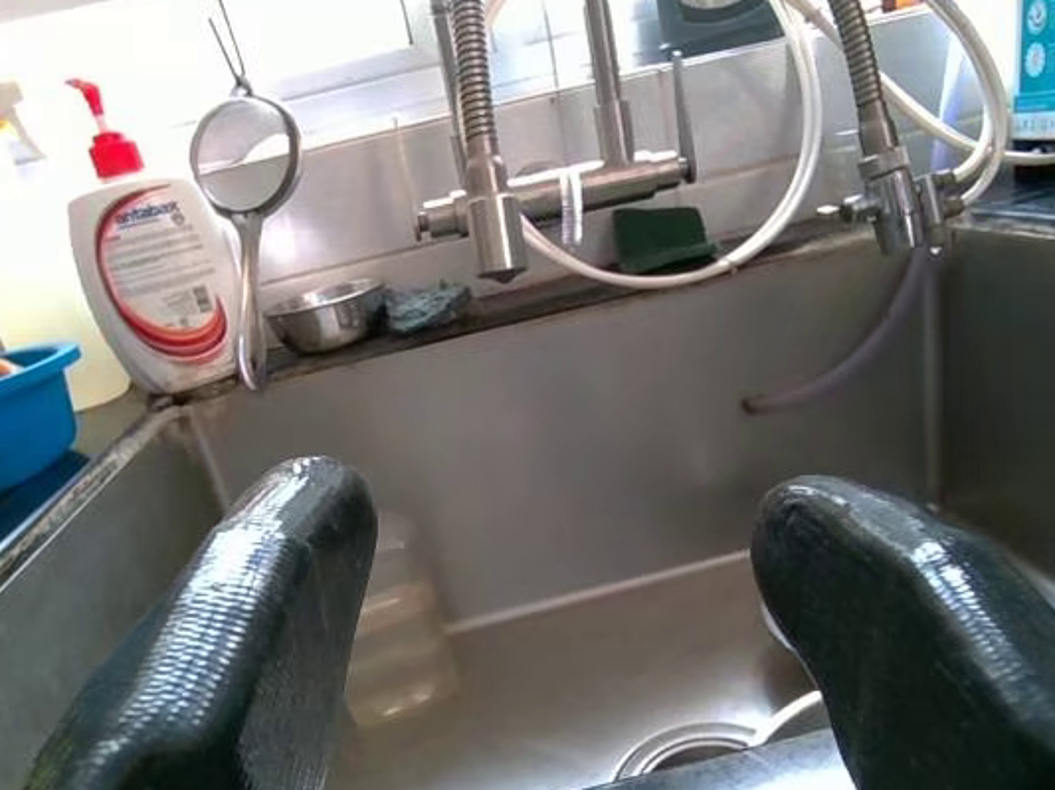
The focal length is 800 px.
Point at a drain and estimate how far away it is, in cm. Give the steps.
Location: (687, 745)
Edges: (624, 761), (749, 729)
Span in the image = √((749 - 624)² + (761 - 729)²) = 129 px
Physical span ≈ 7.5 cm
Distance from the camera = focal length × physical span / span in the image = 800 × 7.5 / 129 = 46.5 cm
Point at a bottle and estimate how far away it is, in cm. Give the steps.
Location: (155, 260)
Edges: (98, 88), (197, 385)
Span in the image = √((197 - 98)² + (385 - 88)²) = 313 px
Physical span ≈ 18.8 cm
Distance from the camera = focal length × physical span / span in the image = 800 × 18.8 / 313 = 48.1 cm
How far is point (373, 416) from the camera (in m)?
0.537
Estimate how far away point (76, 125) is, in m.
0.494
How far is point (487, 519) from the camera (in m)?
0.572
